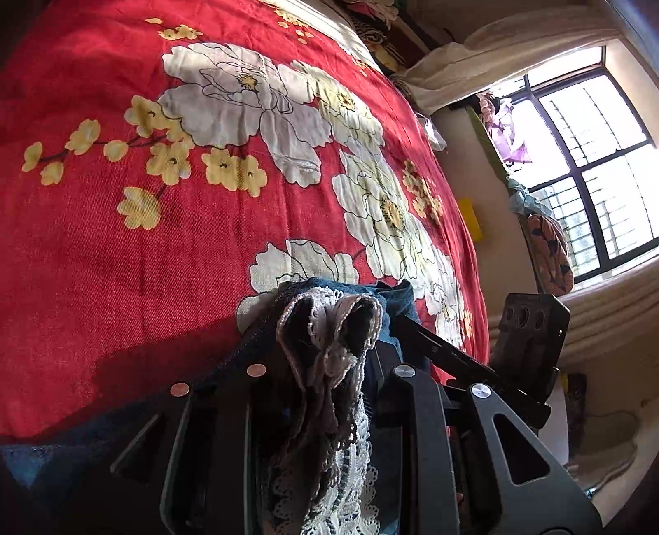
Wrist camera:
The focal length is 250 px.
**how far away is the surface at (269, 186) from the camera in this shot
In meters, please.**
The camera is 0.151 meters from the surface at (269, 186).

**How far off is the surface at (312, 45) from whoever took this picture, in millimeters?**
Around 292 millimeters.

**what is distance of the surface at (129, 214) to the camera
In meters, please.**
The depth is 0.086 meters.

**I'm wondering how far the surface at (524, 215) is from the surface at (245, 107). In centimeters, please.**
Roughly 167.9 centimeters in a straight line.

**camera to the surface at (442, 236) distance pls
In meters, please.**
It's 0.343 meters away.

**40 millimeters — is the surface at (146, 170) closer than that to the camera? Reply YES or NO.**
NO

